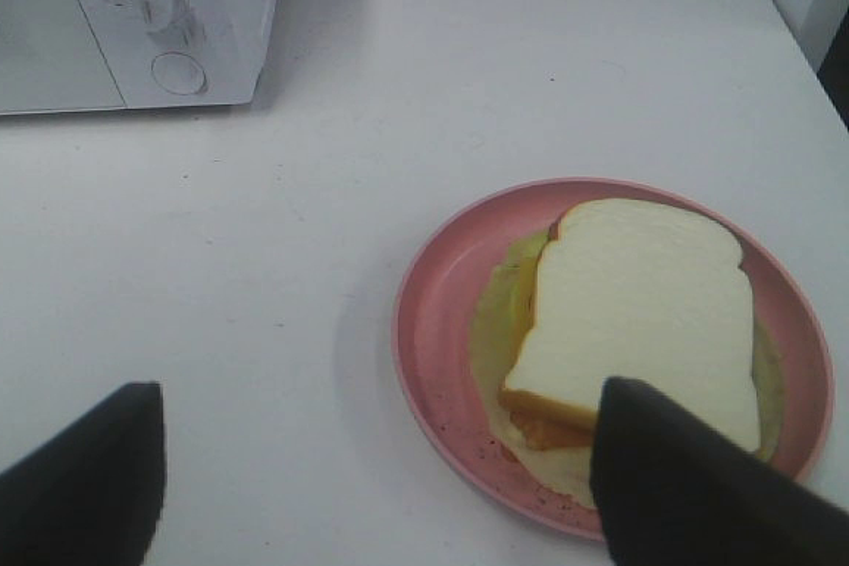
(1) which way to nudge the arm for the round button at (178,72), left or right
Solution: Should be left.
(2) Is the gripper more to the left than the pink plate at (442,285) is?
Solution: Yep.
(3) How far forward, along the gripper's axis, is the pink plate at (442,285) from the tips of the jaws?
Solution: The pink plate at (442,285) is 27.9 centimeters ahead.
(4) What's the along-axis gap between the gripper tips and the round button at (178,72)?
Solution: Roughly 41.3 centimeters.
